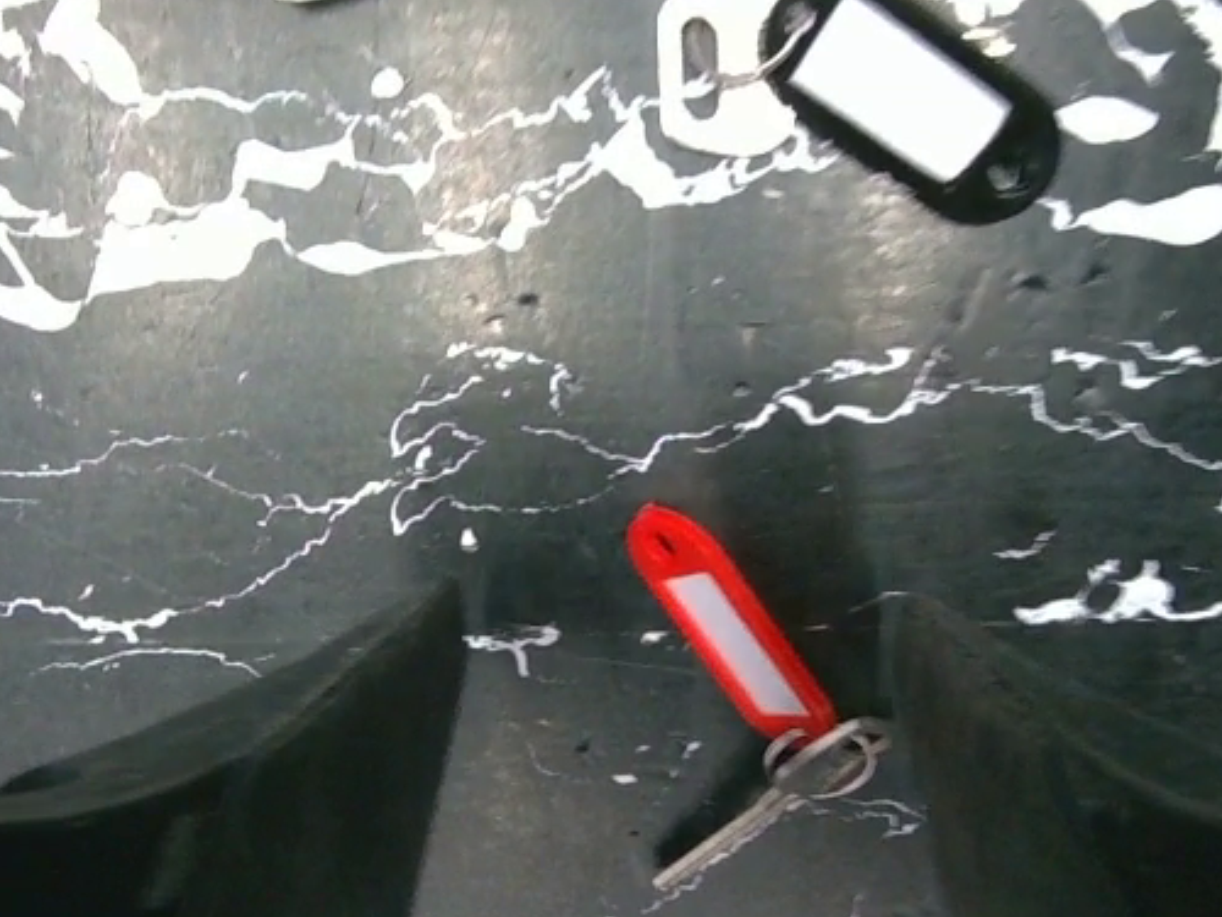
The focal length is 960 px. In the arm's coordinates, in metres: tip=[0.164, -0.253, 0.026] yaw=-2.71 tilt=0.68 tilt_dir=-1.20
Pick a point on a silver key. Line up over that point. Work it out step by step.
Silver key: at (829, 769)
Going straight down, the gripper lands at: (666, 594)
Offset right in the image ≈ 0.028 m
Offset up in the image ≈ -0.030 m
Image right, in the arm's axes = (cos(yaw), sin(yaw)) = (cos(-2.71), sin(-2.71)) = (-0.908, -0.418)
Image up, in the arm's axes = (-sin(yaw), cos(yaw)) = (0.418, -0.908)
Move = offset right * image right + offset up * image up = 0.028 * (-0.908, -0.418) + (-0.030) * (0.418, -0.908) = (-0.038, 0.016) m
Target = tip + move = (0.164, -0.253) + (-0.038, 0.016) = (0.126, -0.237) m
Length of the move = sqrt((-0.038)^2 + 0.016^2) = 0.041 m
Lined up before the move (within 0.02 m)? 0.041 >= 0.02, so no
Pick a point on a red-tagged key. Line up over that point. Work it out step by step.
Red-tagged key: at (678, 556)
Going straight down, the gripper lands at: (666, 594)
Offset right in the image ≈ 0.002 m
Offset up in the image ≈ 0.007 m
Image right, in the arm's axes = (cos(yaw), sin(yaw)) = (cos(-2.71), sin(-2.71)) = (-0.908, -0.418)
Image up, in the arm's axes = (-sin(yaw), cos(yaw)) = (0.418, -0.908)
Move = offset right * image right + offset up * image up = 0.002 * (-0.908, -0.418) + 0.007 * (0.418, -0.908) = (0.001, -0.007) m
Target = tip + move = (0.164, -0.253) + (0.001, -0.007) = (0.165, -0.260) m
Length of the move = sqrt(0.001^2 + (-0.007)^2) = 0.007 m
Lined up before the move (within 0.02 m)? 0.007 < 0.02, so yes
